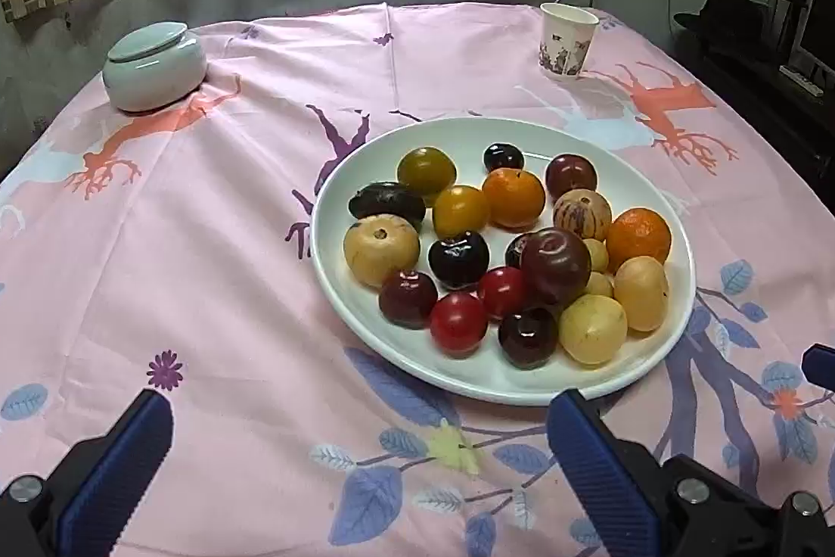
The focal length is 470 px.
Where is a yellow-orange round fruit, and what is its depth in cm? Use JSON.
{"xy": [515, 194], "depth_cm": 29.9}
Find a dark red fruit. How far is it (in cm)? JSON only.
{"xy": [410, 293], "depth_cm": 25.2}
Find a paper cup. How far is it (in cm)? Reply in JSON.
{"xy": [569, 26], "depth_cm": 43.7}
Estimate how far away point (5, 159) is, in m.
0.90
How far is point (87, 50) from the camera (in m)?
1.09
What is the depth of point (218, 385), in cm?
25.3
